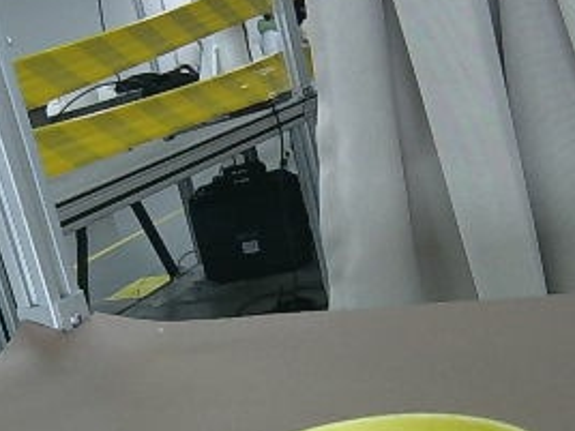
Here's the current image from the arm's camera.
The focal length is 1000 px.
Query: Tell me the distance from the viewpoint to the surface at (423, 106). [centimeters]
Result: 106.3 cm.
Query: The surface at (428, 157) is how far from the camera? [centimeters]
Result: 107.6 cm.
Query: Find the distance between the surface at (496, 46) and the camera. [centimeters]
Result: 100.0 cm.
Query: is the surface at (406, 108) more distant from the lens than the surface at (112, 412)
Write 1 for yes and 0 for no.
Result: 1
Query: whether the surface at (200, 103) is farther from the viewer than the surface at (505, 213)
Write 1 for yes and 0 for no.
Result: 1
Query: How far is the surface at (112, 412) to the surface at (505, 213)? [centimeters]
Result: 59.9 cm.
